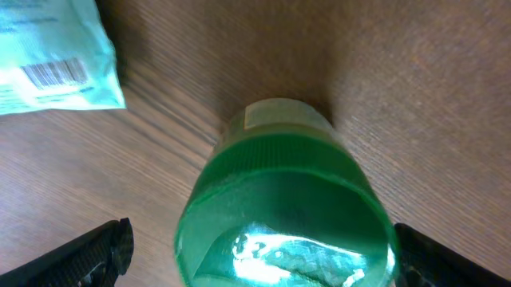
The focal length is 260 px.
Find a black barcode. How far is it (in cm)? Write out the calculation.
Position in the image: (62, 72)
Edges: (53, 62), (56, 86)
Apparent size = sqrt((56 - 53)^2 + (86 - 62)^2) = 24 px
Physical size ≈ 1.1 cm
Depth = focal length * physical size / apparent size = 260 * 1.1 / 24 = 11.9 cm
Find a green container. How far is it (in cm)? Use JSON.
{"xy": [286, 226], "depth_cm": 7.6}
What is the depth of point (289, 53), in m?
0.136
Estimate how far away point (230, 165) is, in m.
0.082
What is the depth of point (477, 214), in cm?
16.3
